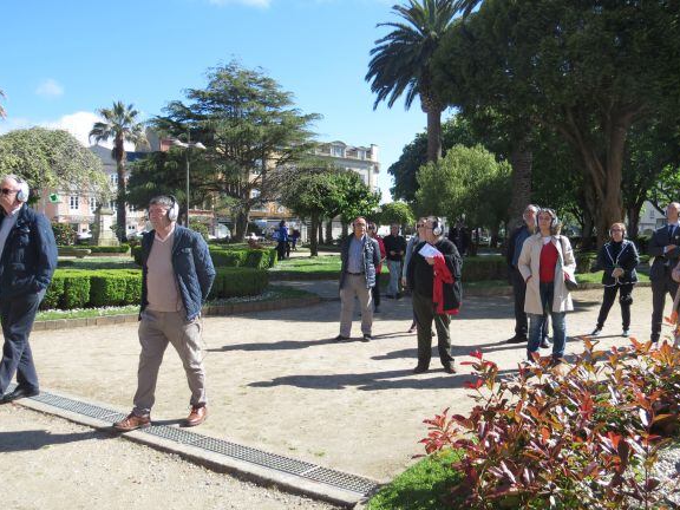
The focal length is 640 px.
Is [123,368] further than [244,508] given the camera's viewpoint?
Yes

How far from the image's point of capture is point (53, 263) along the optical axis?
579 cm

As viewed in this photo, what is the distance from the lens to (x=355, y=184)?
36.6m

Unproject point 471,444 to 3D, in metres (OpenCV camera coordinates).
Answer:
(0.68, 0.97, 3.25)

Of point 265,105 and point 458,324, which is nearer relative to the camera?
point 458,324

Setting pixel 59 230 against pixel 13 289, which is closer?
pixel 13 289

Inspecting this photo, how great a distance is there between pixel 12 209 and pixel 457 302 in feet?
14.3

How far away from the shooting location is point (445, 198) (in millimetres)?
33762

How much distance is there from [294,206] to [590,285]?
855 inches

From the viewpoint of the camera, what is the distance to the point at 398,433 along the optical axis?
492 cm

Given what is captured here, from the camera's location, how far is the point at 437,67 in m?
17.6

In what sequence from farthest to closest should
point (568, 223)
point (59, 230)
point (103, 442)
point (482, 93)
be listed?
point (568, 223) → point (59, 230) → point (482, 93) → point (103, 442)

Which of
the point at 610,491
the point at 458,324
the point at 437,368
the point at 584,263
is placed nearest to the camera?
the point at 610,491

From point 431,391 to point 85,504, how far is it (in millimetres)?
3380

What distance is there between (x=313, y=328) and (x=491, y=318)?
349cm

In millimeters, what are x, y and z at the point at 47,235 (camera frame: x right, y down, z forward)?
(-2594, -173, 5747)

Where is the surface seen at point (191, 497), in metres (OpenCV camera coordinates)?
(-0.88, 1.45, 3.84)

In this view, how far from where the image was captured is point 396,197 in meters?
66.4

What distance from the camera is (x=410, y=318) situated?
38.2 ft

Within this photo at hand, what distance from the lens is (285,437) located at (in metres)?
4.86

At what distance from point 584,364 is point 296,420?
2.38 m

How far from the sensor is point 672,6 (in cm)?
1435

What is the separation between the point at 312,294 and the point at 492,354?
22.7 feet
